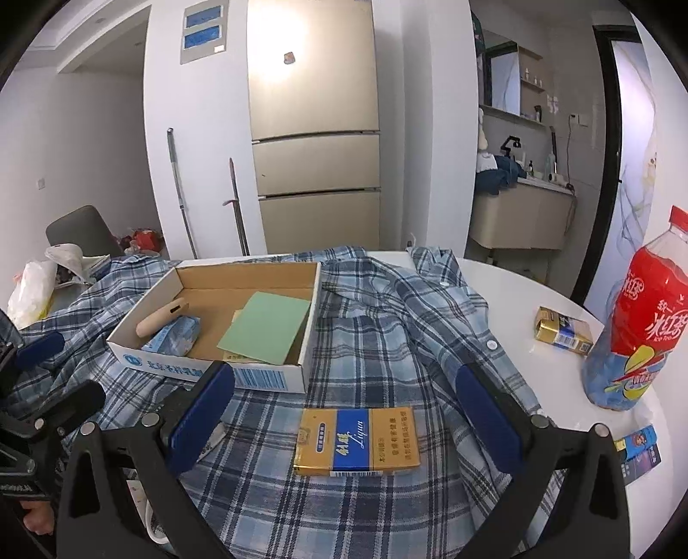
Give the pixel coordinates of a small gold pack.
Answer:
[561,331]

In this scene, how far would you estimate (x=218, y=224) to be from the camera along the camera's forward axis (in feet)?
5.19

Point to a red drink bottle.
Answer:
(636, 318)

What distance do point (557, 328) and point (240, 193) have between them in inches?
65.19

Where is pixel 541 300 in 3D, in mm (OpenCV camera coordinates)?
(311, 21, 328)

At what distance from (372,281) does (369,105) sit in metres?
0.86

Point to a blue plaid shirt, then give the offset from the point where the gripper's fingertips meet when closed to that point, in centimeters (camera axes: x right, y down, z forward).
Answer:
[387,326], offset (4.9, 0.8, 16.6)

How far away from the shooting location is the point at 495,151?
1362 mm

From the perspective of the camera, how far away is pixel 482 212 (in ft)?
3.98

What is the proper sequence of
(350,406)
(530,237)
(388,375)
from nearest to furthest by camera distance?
(350,406)
(388,375)
(530,237)

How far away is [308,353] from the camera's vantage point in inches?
9.34

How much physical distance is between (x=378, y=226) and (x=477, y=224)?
596 mm

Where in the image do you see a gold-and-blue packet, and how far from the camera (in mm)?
(356,440), 163 mm

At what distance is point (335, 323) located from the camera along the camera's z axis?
1.007 ft

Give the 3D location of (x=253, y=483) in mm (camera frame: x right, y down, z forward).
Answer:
(-65, 144, 146)

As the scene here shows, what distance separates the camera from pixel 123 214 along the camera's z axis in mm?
2220

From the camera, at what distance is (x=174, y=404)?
69mm

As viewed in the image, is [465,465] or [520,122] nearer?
[465,465]

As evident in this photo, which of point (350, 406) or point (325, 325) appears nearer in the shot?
point (350, 406)

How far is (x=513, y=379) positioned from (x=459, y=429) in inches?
3.75

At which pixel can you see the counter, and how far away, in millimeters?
[516,293], 349 millimeters

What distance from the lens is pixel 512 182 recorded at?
3.379 feet
